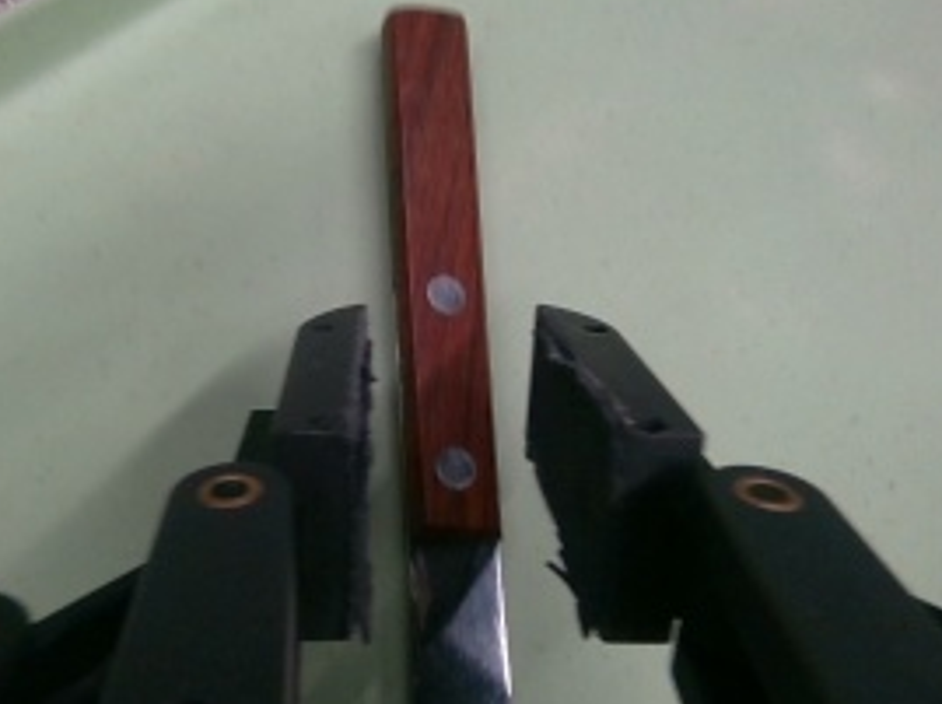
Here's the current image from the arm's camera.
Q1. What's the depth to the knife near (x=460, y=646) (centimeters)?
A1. Around 8.7 cm.

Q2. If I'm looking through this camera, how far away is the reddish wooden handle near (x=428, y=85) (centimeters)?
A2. Around 12.7 cm.

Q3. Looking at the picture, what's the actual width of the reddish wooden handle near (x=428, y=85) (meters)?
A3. Around 0.012 m.

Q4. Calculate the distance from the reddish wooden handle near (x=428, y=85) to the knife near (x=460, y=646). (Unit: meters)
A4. Around 0.087 m.

